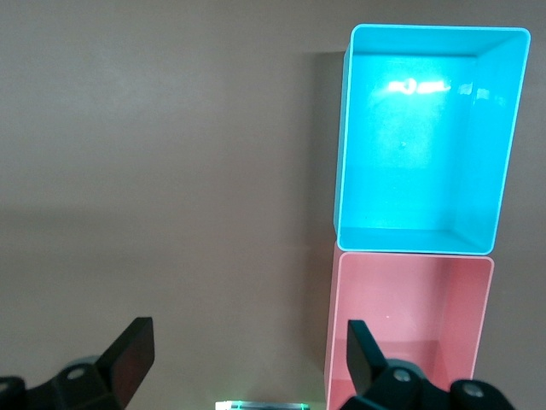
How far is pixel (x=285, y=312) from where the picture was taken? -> 63.8 centimetres.
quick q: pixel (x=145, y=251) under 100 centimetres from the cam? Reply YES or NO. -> YES.
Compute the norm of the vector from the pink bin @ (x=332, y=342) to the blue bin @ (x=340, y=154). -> 31.9 centimetres.
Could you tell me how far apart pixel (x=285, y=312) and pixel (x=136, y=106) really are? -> 46.3 centimetres.
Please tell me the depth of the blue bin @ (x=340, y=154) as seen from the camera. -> 51.7 centimetres.
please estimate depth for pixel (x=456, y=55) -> 54.1 centimetres.
